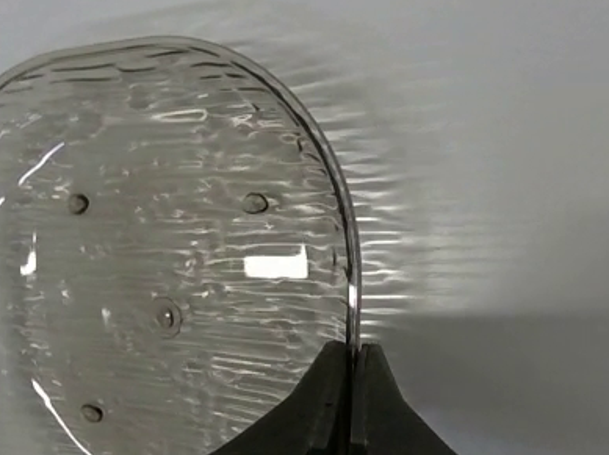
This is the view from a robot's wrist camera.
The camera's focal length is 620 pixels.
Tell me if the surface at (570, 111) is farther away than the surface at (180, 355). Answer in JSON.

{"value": false}

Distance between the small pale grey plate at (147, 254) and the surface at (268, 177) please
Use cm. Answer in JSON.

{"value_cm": 4.5}

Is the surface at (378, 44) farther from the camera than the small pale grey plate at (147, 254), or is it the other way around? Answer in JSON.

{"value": "small pale grey plate at (147, 254)"}

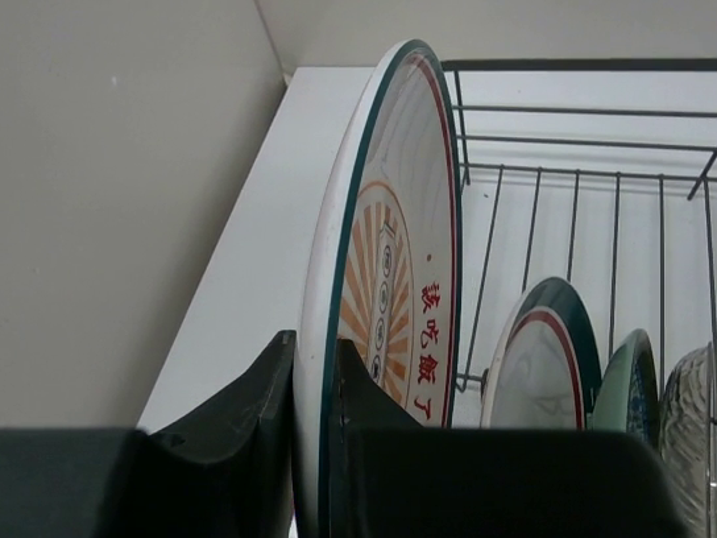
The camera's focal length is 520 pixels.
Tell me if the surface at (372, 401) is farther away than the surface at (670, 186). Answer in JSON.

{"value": false}

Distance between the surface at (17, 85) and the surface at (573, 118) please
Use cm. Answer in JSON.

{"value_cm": 44.5}

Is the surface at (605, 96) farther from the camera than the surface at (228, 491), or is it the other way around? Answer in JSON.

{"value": "surface at (605, 96)"}

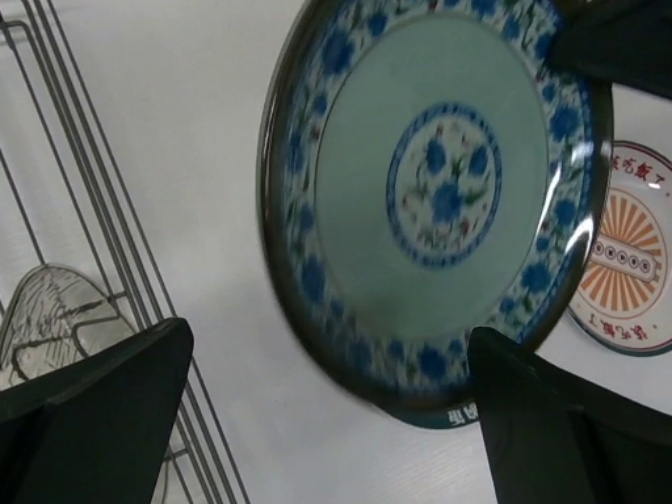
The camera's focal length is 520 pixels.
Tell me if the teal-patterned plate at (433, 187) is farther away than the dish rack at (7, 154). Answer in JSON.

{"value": false}

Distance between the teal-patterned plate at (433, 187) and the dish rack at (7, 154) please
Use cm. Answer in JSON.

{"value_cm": 31.5}

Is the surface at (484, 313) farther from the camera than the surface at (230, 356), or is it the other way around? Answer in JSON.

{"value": "surface at (230, 356)"}

